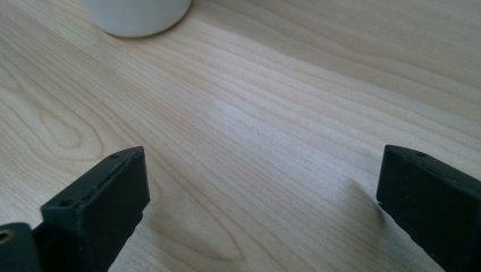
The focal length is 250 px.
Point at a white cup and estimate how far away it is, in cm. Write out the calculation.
Location: (129, 18)
Opposite edges: (92, 18), (179, 18)
Size in pixels = 179 - 92 = 87 px
Actual size ≈ 5.0 cm
Distance = focal length · actual size / size in pixels = 250 · 5.0 / 87 = 14.4 cm
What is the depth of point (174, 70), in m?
0.136
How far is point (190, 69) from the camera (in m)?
0.136
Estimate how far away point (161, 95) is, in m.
0.128
